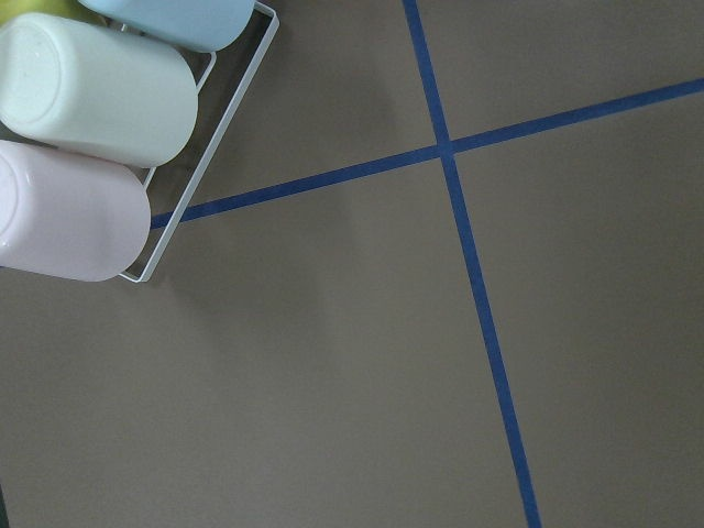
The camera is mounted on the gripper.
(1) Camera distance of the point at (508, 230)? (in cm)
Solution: That's 38.5 cm.
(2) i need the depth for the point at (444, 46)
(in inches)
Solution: Maybe 15.2 in.
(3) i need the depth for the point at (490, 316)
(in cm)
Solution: Somewhere near 38.6 cm.
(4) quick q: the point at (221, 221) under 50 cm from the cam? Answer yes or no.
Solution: Yes
